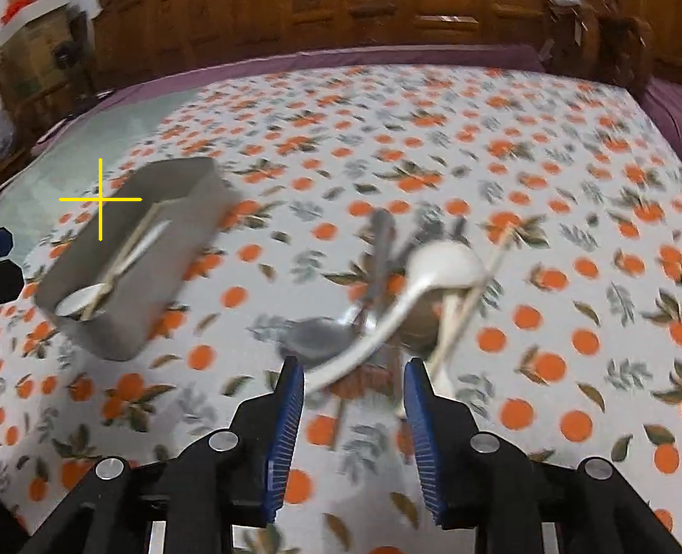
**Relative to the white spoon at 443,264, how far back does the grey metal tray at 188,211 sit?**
Roughly 62 mm.

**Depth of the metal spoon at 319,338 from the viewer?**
Somewhere near 251 mm.

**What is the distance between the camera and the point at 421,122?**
I'd say 447 mm.

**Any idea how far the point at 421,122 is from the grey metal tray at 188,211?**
I get 303 mm.

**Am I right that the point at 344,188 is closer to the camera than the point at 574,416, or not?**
No.

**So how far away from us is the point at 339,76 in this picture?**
Depth: 616 mm.

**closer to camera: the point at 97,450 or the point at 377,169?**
The point at 97,450, it seems.

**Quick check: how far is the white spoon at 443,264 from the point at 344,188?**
About 157 mm, straight-line.

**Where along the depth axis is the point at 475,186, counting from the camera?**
340 mm.

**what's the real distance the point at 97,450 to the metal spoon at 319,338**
Close to 187 mm.

